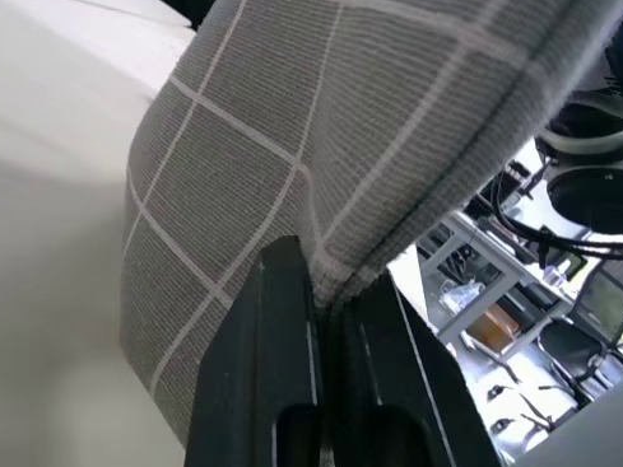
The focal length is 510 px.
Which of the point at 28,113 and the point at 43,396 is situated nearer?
the point at 43,396

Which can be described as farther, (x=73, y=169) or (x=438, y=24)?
(x=73, y=169)

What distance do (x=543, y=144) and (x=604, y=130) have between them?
3.4 centimetres

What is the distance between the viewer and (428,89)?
66 mm

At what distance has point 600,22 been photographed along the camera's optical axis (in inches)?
2.56

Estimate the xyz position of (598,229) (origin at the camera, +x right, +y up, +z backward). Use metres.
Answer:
(0.178, 0.002, -0.327)

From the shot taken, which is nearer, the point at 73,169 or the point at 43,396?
the point at 43,396

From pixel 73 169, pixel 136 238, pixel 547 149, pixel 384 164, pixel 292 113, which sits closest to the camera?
pixel 384 164

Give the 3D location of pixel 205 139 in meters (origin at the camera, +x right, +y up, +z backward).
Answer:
(-0.027, 0.024, -0.125)

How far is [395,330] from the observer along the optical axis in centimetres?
6.5

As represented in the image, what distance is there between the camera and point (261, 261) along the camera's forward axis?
0.074 meters

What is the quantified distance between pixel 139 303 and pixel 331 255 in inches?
3.11

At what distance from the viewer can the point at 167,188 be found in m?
0.132

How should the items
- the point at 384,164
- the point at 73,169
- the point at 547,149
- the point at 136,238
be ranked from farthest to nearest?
the point at 547,149
the point at 73,169
the point at 136,238
the point at 384,164

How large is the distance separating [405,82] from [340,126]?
0.041ft

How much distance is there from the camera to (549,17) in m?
0.063

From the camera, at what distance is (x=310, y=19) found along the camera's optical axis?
105mm

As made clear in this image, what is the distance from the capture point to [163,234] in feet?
0.421

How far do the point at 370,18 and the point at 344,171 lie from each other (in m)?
0.027

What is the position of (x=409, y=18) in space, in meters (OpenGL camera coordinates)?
(0.014, 0.031, -0.072)

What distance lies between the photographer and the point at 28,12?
0.970ft
